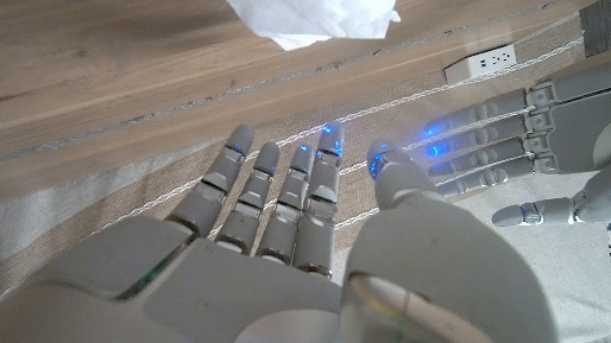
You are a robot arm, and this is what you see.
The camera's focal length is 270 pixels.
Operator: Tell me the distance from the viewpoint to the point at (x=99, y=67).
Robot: Depth: 18.4 cm.
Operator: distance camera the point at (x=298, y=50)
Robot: Somewhere near 28.1 cm.
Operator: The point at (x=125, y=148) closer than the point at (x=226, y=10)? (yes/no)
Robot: no
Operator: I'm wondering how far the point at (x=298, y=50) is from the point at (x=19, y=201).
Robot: Straight line: 64.0 cm.
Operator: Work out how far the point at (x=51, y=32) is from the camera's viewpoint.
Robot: Roughly 13.8 cm from the viewpoint.
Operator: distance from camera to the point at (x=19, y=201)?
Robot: Close to 51.1 cm.
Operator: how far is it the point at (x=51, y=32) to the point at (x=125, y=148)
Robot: Best guess: 35.6 cm.
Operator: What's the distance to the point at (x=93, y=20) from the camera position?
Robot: The depth is 14.1 cm.
